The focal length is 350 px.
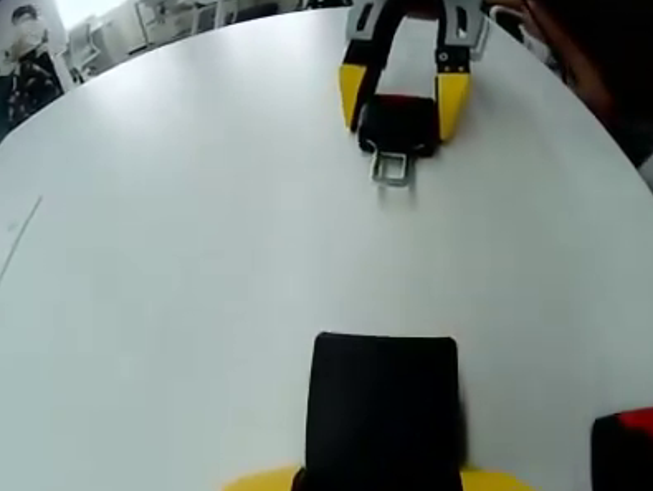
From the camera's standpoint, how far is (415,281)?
163 millimetres

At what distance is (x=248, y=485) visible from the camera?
0.276 ft

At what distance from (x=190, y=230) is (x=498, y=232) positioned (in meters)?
0.180

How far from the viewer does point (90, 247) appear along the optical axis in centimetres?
21.8

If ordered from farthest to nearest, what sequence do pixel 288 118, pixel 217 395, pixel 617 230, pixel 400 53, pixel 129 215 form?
pixel 400 53
pixel 288 118
pixel 129 215
pixel 617 230
pixel 217 395

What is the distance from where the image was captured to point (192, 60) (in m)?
0.436

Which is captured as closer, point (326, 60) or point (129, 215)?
point (129, 215)

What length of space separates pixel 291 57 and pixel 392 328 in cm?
34.3

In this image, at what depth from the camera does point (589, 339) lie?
0.130m

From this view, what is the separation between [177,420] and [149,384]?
0.085ft

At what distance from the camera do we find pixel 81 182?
27.8cm

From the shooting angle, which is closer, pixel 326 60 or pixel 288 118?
pixel 288 118

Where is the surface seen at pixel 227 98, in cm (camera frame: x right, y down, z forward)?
(-9.9, -14.6, 31.5)

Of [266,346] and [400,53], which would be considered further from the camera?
[400,53]

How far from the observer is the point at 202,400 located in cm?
14.1

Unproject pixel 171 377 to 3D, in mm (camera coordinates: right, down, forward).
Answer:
(-77, 60, 149)

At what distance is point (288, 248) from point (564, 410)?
157mm

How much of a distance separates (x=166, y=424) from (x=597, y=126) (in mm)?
390

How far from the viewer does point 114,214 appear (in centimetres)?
23.3

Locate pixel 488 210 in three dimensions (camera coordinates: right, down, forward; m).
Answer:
(0.092, -0.022, 0.186)

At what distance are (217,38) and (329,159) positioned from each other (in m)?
0.435

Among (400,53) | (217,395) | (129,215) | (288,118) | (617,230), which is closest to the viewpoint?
(217,395)

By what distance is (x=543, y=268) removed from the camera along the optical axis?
0.158m
